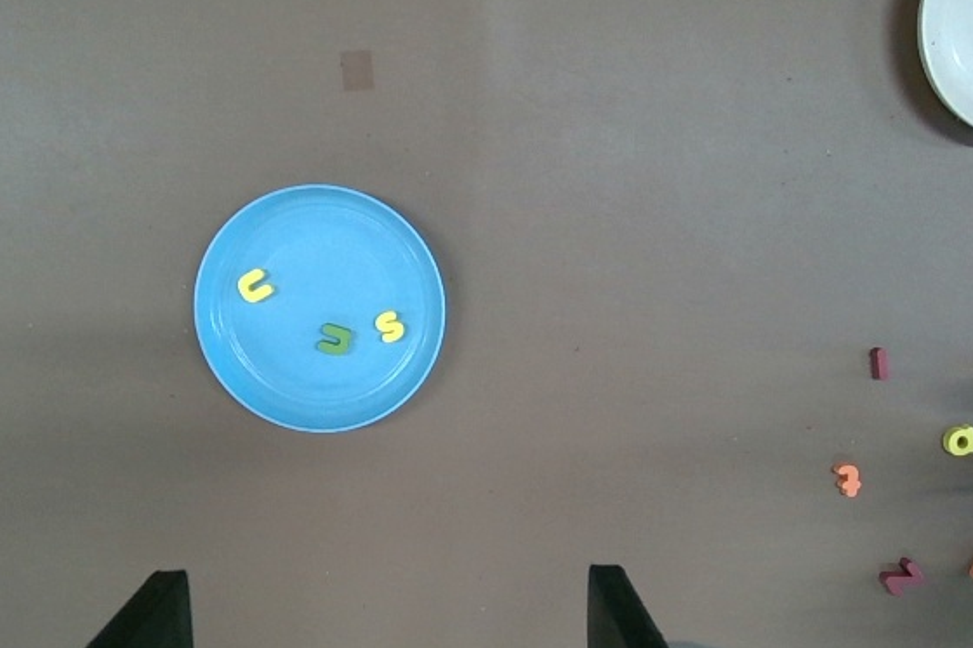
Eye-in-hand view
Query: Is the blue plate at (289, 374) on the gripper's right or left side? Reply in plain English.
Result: Left for the blue plate at (289, 374).
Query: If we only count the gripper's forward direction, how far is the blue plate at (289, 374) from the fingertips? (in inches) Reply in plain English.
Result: Estimated 15.6 inches.
